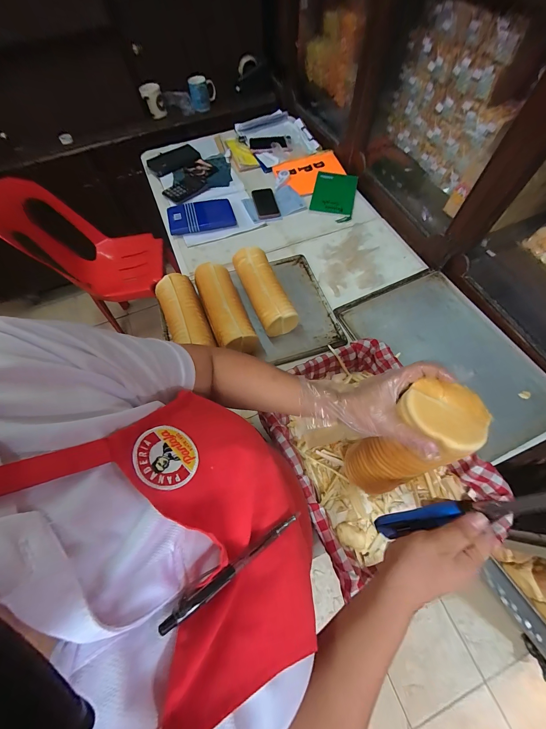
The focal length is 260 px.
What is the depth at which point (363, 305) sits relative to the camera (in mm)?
717

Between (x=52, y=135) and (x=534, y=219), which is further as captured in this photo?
(x=52, y=135)

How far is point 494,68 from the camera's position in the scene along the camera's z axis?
563 millimetres

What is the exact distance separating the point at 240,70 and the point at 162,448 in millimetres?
1623

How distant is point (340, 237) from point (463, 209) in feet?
1.021

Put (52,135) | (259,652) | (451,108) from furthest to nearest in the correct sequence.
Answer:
(52,135)
(451,108)
(259,652)

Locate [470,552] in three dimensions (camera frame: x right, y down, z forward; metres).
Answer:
(0.200, 0.190, 0.266)

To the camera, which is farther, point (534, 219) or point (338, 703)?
point (534, 219)

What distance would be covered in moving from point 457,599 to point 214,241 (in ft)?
5.082

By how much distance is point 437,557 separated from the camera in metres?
0.264

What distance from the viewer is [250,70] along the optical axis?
1163 mm

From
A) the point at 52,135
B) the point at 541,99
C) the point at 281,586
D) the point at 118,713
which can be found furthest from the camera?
the point at 52,135

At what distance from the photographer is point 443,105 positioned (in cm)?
69.2

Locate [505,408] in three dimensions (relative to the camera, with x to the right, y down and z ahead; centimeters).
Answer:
(49.3, 9.2, 55.6)

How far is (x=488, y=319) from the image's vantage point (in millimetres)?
709

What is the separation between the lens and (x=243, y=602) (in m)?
0.195

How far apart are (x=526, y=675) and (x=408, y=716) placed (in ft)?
1.381

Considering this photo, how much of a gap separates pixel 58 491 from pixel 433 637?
145.1cm

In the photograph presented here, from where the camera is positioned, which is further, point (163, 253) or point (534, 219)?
point (163, 253)

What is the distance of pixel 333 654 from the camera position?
0.868ft

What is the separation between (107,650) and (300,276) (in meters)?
0.779

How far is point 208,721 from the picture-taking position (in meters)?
0.149

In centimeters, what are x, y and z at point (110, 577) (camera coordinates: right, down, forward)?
(-9.5, 12.5, 15.3)
